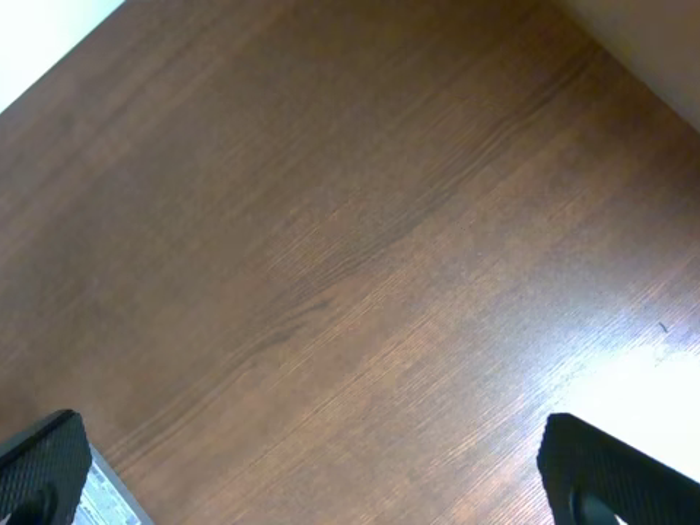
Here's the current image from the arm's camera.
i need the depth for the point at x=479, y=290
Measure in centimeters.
47.3 cm
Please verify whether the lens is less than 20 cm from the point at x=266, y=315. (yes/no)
no
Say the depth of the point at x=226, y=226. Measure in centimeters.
49.2 cm
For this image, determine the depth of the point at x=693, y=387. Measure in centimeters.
45.5 cm
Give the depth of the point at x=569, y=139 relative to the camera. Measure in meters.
0.488 m
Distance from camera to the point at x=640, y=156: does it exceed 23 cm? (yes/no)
yes
